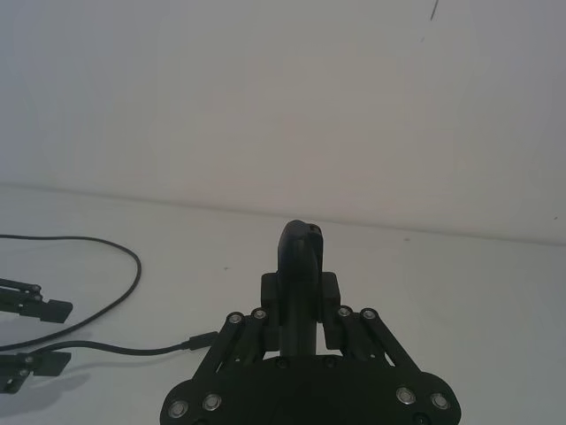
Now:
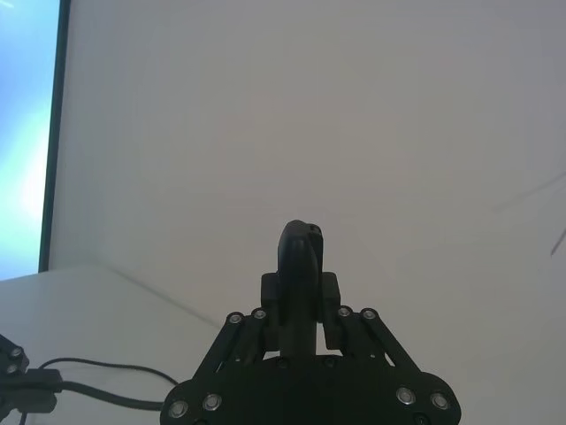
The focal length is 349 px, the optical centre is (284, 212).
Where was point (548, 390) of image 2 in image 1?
[446, 153]
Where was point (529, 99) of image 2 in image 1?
out of view
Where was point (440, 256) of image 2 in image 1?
[340, 54]
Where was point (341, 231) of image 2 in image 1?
[241, 57]
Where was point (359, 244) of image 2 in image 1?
[261, 66]
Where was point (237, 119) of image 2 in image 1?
out of view
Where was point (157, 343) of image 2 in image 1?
[85, 224]
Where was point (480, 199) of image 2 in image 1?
out of view
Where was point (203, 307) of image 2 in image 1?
[127, 189]
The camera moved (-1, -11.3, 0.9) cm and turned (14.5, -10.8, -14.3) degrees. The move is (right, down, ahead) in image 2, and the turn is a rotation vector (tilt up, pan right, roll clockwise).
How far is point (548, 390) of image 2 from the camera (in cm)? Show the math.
Same point in image 1: (446, 153)
Lens distortion: small
Without the rotation = (446, 153) rotated by (-14.5, 10.8, 14.3) degrees = (535, 296)
Parallax in y = 296 - 390 = -94 px
Pixels from centre = 296 - 212 = 84 px
Depth = (focal length * move down - pixels from centre * move ahead) / parallax = (349 * (-11.3) - 84 * 0.9) / (-94) = (-3943.7 - 75.6) / (-94) = -4019.3 / (-94) = 42.8 cm
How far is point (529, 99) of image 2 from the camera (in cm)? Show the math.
Same point in image 1: out of view, so can't triangulate
Depth by eye ≈ 38.8 cm
